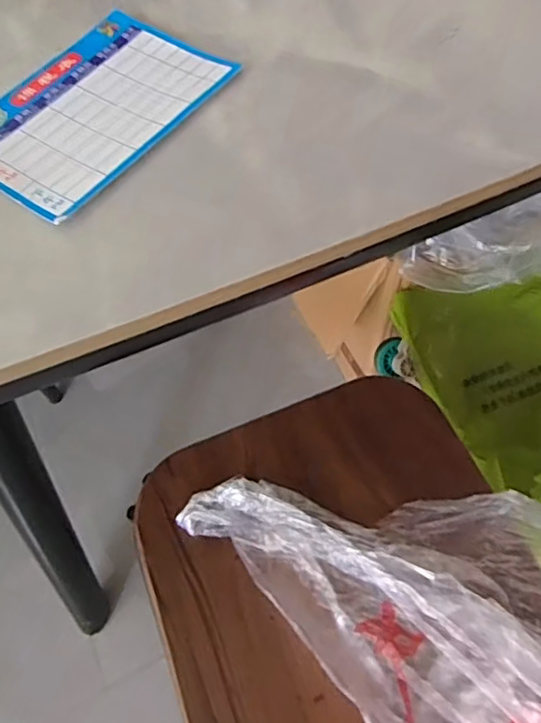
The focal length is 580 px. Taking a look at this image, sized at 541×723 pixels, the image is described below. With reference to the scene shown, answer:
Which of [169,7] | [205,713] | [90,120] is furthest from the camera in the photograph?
[205,713]

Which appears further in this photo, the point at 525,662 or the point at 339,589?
the point at 339,589

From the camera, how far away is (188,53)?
0.228 metres

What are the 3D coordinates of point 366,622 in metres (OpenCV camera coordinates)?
(0.061, 0.167, 0.414)

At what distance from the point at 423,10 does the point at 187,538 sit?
15.20 inches

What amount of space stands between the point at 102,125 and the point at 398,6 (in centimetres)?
14.8

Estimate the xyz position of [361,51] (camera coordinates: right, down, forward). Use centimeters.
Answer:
(3.8, -13.0, 22.6)

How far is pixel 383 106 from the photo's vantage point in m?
0.213

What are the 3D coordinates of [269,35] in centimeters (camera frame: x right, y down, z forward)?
(0.0, -14.2, 23.3)

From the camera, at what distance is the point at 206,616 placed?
44.1 centimetres

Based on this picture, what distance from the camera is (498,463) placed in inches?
23.48

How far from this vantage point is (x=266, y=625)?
43.9cm

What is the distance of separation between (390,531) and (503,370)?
272mm

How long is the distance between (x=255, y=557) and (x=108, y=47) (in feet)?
1.137

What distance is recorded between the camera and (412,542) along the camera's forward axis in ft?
1.463

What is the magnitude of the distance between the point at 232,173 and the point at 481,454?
484 millimetres

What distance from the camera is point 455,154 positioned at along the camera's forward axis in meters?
0.200

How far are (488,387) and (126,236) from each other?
52.6 cm

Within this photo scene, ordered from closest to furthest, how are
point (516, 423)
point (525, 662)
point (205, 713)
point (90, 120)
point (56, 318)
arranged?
point (56, 318)
point (90, 120)
point (525, 662)
point (205, 713)
point (516, 423)

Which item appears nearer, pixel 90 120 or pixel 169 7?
pixel 90 120

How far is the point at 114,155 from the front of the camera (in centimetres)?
20.0

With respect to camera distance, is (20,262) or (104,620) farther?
(104,620)

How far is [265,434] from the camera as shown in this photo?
1.638ft
